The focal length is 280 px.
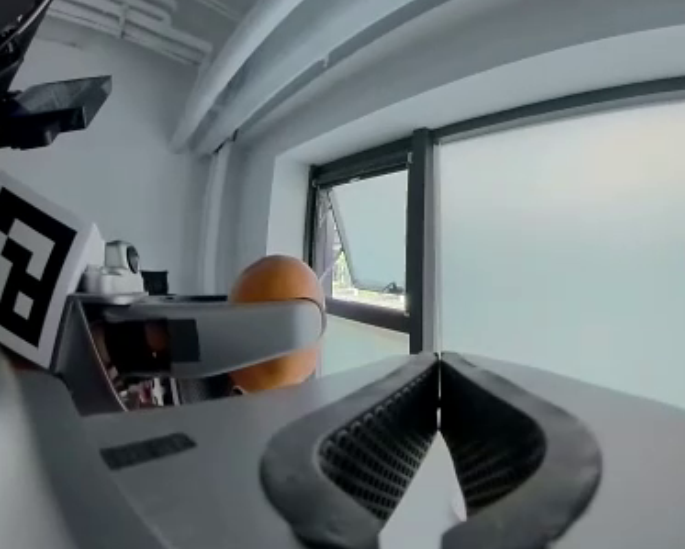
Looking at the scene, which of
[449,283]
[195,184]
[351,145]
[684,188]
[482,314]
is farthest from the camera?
[195,184]

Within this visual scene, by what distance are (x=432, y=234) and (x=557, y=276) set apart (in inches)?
21.08

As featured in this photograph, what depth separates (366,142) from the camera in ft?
4.274

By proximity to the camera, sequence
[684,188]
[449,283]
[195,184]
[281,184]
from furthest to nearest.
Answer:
[195,184] > [281,184] > [449,283] > [684,188]

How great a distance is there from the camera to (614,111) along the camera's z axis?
0.523 meters

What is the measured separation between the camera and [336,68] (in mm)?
1040

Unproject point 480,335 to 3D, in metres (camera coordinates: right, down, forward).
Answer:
(0.531, 0.264, 1.033)

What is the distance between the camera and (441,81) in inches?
28.34

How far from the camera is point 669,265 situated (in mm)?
474

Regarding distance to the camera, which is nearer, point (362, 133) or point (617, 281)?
point (617, 281)

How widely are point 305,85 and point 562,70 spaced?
1.138m

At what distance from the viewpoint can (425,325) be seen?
3.721ft

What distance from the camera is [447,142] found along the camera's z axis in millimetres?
1064

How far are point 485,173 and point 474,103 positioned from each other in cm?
28.8

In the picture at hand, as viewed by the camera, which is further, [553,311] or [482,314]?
[482,314]

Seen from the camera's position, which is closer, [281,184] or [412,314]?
[412,314]

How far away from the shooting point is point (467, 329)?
1074 millimetres

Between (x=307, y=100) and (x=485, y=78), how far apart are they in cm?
100.5

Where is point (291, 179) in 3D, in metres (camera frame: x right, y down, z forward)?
(-0.337, -0.572, 1.710)

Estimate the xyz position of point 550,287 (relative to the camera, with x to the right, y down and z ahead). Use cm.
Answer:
(70.5, 7.7, 79.8)

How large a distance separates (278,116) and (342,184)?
0.582m

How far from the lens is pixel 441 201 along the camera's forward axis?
1.119 meters

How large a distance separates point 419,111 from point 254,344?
1068 mm
